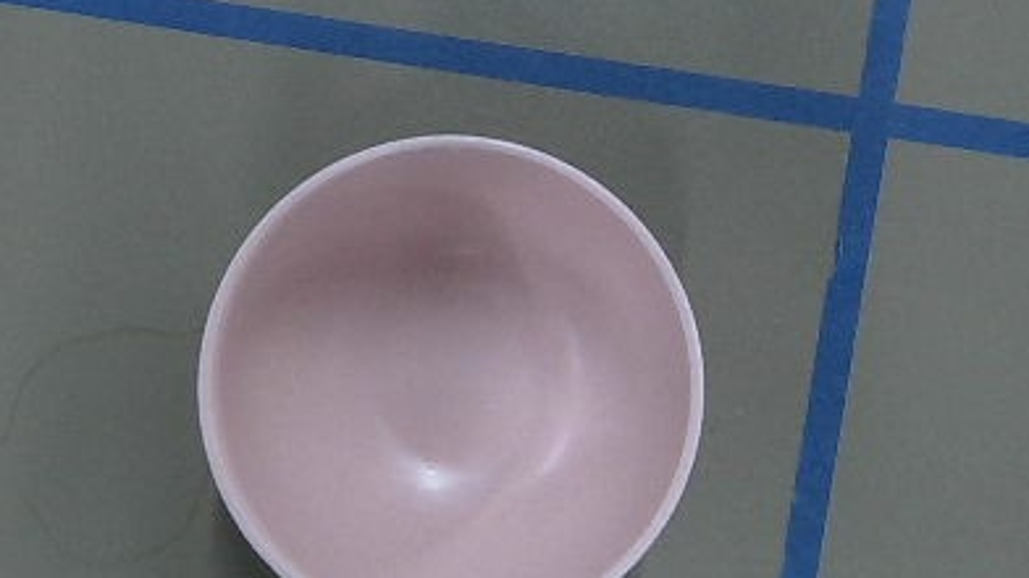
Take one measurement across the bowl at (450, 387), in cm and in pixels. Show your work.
Physical size ≈ 12.1 cm
Opposite edges: (200, 357), (698, 420)
Apparent size = √((698 − 200)² + (420 − 357)²) = 502 px
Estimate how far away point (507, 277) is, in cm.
34.9
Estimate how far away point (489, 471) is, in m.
0.343
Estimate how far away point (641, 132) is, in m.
0.349
